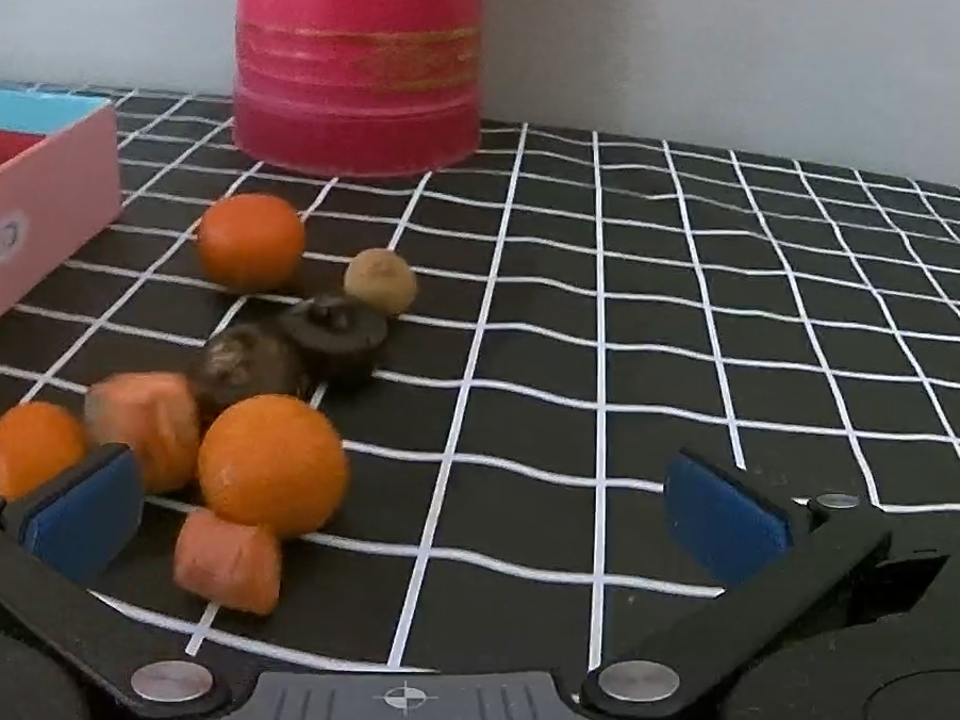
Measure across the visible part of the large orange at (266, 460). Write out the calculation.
Real span ≈ 3.8 cm
Opposite edges: (203, 441), (347, 486)
Apparent span = √((347 - 203)² + (486 - 441)²) = 151 px
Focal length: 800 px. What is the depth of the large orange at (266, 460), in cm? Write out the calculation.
Distance = focal length · real span / apparent span = 800 · 3.8 / 151 = 20.1 cm
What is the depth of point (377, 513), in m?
0.213
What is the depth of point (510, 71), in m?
0.535
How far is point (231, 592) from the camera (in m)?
0.173
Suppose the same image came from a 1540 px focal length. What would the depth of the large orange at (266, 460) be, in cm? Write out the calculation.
Distance = focal length · real span / apparent span = 1540 · 3.8 / 151 = 38.8 cm
